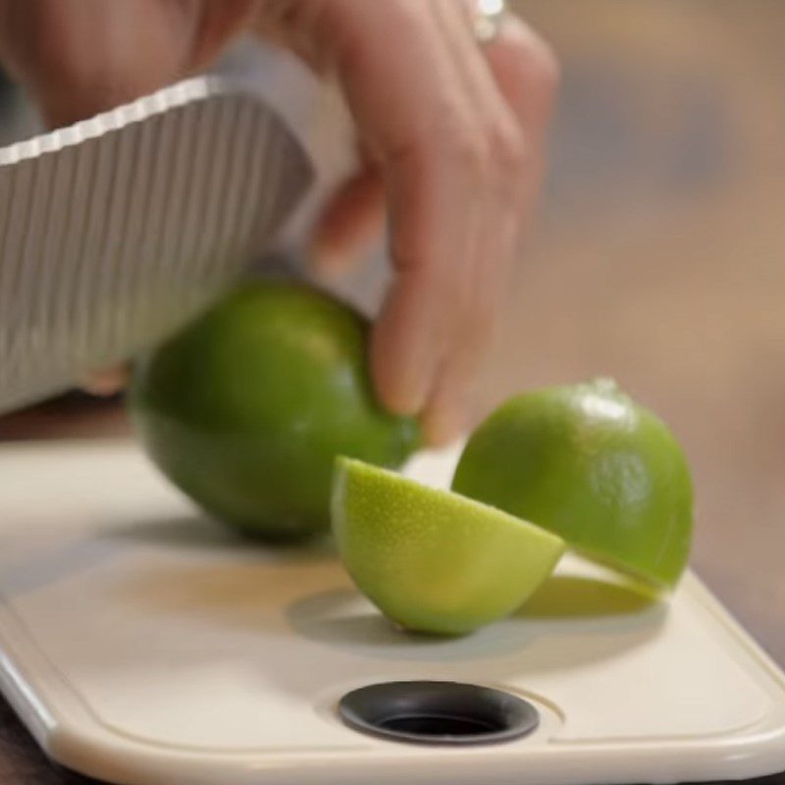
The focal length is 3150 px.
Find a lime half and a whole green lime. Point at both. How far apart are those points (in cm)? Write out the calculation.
Lime half: at (434, 551), depth: about 62.8 cm
Whole green lime: at (266, 407), depth: about 68.9 cm
Difference across the image: about 4.6 cm
Depth difference = 68.9 - 62.8 = 6.1 cm
Distance = sqrt(difference across the image^2 + depth difference^2) = sqrt(4.6^2 + 6.1^2) = 7.6 cm
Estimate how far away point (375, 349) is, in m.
0.70
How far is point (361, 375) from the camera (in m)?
0.70
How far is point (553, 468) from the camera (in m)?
0.66
